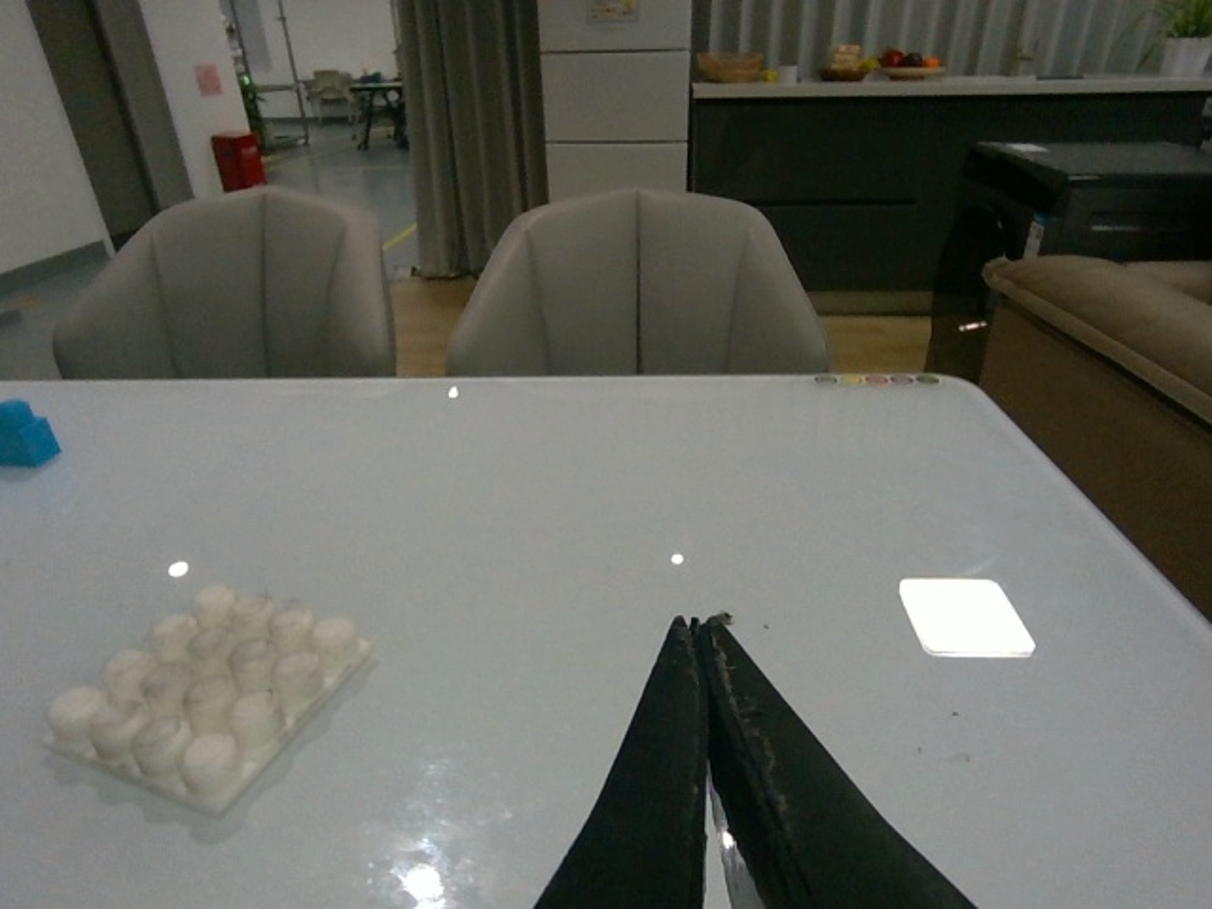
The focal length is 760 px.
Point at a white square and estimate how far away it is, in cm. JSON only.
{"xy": [961, 616], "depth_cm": 50.4}
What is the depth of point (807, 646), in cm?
48.3
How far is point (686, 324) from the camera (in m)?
0.98
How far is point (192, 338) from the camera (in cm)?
101.3
